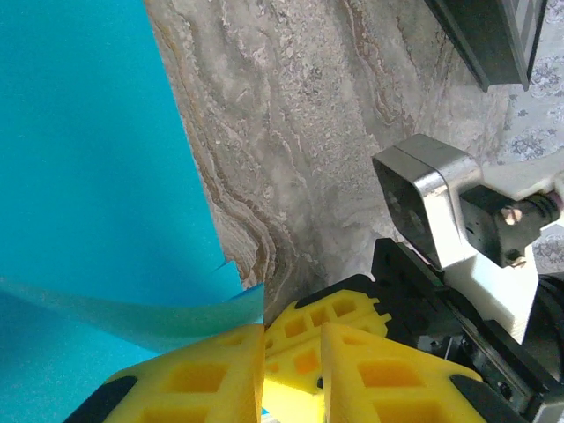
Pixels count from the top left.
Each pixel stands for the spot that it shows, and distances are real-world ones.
The spot at pixel (358,267) lies at a distance from the spot at pixel (488,209) of about 5.0 in.
The distance from the camera to the spot at pixel (367,284) is 6.4 in.
The depth of the spot at pixel (545,166) is 4.4 in.
In camera coordinates, the spot at pixel (146,339) has a depth of 4.3 in.
The spot at pixel (496,51) sits deeper in the scene than the spot at pixel (358,267), by 2.8 in.
Looking through the camera, the spot at pixel (488,209) is about 4.2 in away.
